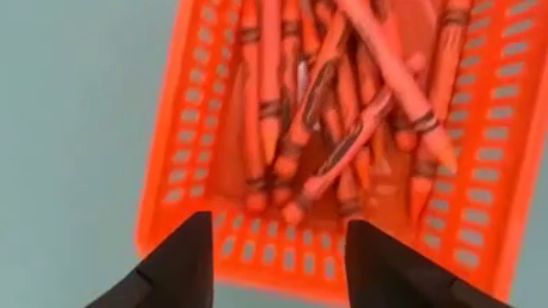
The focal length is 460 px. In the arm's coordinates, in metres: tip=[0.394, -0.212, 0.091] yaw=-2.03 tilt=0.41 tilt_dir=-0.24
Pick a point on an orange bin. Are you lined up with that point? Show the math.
Orange bin: at (516, 189)
Spot straight below the gripper: (284, 217)
Gap right in the picture ≈ 0.067 m
Gap up in the picture ≈ 0.012 m
Picture right, in the arm's axes = (cos(yaw), sin(yaw)) = (cos(-2.03), sin(-2.03)) = (-0.443, -0.896)
Picture up, in the arm's axes = (-sin(yaw), cos(yaw)) = (0.896, -0.443)
Move = gap right * picture right + gap up * picture up = 0.067 * (-0.443, -0.896) + 0.012 * (0.896, -0.443) = (-0.019, -0.065) m
New position = tip + move = (0.394, -0.212) + (-0.019, -0.065) = (0.375, -0.277) m
Distance to move = sqrt((-0.019)^2 + (-0.065)^2) = 0.068 m
Lined up (within 0.02 m)? 0.068 >= 0.02, so no
